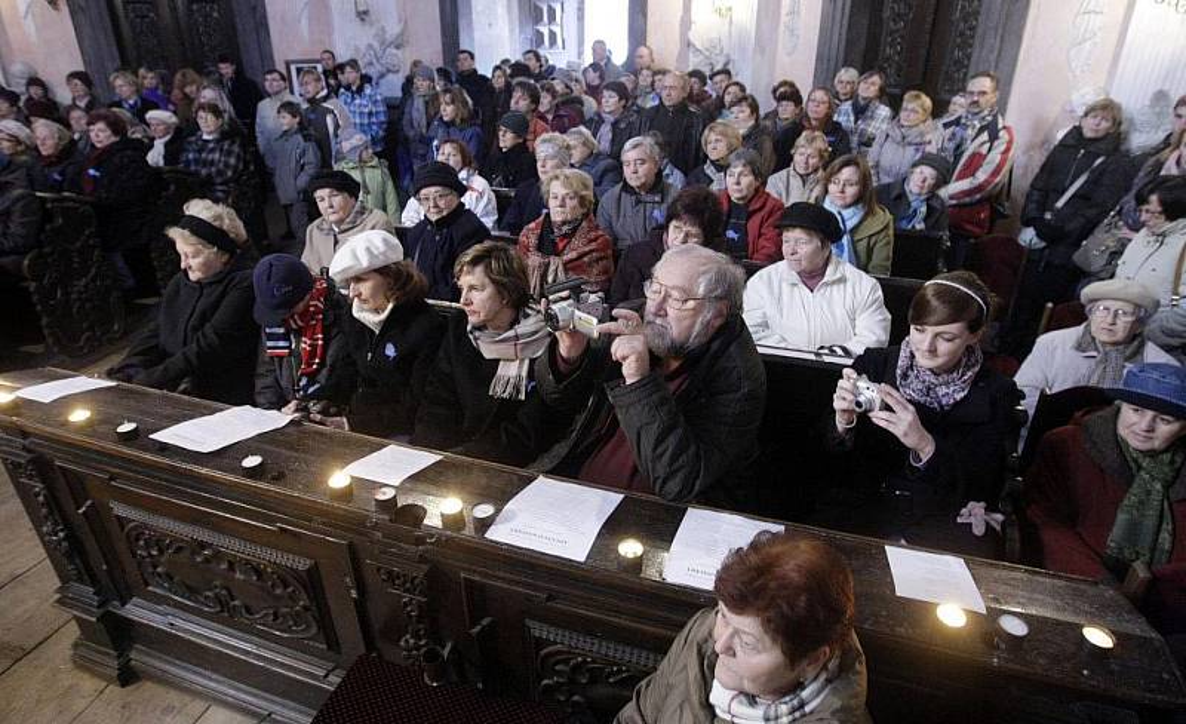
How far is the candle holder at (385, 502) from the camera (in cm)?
169.3
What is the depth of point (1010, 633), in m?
1.35
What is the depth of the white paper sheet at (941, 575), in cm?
152.1
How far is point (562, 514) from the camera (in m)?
1.72
